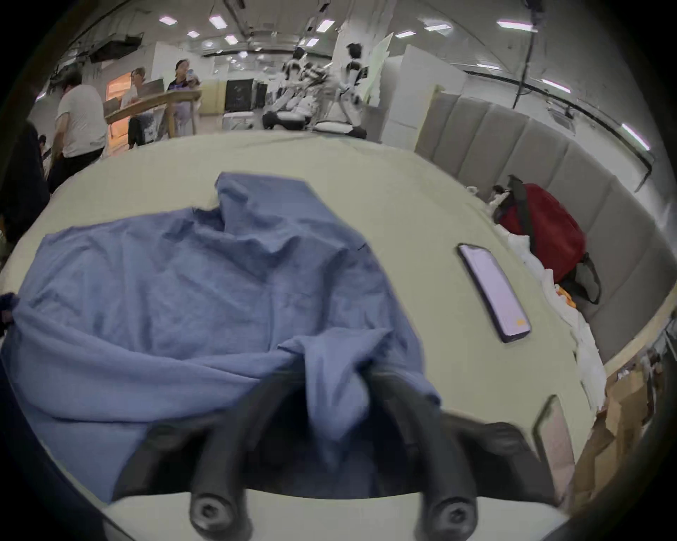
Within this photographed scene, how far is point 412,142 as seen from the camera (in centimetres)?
237.8

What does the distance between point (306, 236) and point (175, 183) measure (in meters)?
0.30

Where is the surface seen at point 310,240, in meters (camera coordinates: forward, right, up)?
(0.153, -0.022, 0.023)

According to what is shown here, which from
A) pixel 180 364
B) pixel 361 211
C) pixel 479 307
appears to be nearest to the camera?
pixel 180 364

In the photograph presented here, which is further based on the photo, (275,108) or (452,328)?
(275,108)

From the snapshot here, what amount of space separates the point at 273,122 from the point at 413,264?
3.38 m

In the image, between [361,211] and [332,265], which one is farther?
[361,211]

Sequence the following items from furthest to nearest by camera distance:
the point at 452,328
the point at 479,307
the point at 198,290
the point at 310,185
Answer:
the point at 310,185 → the point at 479,307 → the point at 452,328 → the point at 198,290

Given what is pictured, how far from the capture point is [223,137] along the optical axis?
1.601 feet

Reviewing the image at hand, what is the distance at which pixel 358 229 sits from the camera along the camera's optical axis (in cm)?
24.1

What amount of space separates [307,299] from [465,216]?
15.92 inches

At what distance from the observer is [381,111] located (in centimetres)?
224.2

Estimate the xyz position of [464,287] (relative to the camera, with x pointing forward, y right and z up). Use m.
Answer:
(0.212, 0.152, -0.020)

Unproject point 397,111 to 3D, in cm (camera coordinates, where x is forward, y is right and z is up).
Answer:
(204.9, 78.4, 212.3)

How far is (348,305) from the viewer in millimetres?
136

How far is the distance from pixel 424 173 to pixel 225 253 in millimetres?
598

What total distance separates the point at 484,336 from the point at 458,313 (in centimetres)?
4.0

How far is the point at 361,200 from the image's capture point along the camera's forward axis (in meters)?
0.30

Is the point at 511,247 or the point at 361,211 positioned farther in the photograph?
the point at 511,247

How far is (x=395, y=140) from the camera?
7.785ft

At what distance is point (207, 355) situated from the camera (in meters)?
0.10

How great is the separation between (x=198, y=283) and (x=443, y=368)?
20.9 cm

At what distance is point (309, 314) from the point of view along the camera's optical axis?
12.6 cm
